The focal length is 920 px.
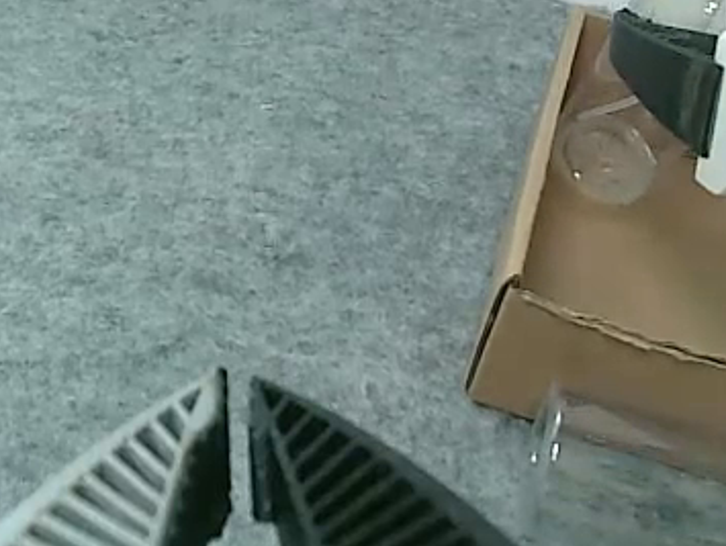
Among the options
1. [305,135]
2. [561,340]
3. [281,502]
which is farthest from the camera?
[305,135]

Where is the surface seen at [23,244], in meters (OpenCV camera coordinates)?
(-0.123, -0.010, 0.330)

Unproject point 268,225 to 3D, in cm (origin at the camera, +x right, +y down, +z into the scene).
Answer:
(-3.6, -1.8, 35.2)

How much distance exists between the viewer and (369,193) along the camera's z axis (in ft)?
1.222

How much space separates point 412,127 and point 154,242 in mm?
132

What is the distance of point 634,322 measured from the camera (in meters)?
0.344

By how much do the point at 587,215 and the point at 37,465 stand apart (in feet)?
0.766

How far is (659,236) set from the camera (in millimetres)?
379

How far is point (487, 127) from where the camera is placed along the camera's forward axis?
16.29 inches

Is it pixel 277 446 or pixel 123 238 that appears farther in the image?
pixel 123 238

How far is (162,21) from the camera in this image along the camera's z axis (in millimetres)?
446

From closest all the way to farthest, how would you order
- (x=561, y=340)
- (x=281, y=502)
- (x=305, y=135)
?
(x=281, y=502)
(x=561, y=340)
(x=305, y=135)

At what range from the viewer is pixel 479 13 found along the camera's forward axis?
48.5cm

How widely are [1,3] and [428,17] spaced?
21.2 cm

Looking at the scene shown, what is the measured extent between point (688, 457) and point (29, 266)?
0.226 m

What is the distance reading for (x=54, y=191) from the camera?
1.154ft

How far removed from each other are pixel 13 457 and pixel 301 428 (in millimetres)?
179

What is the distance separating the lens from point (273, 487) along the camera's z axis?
11.7cm

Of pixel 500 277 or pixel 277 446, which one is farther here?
pixel 500 277

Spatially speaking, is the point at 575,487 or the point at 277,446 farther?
the point at 575,487

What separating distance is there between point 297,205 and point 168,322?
0.078 meters

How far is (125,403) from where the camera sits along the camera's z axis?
285 mm

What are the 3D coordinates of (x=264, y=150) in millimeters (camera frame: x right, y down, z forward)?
(-41, -51, 384)
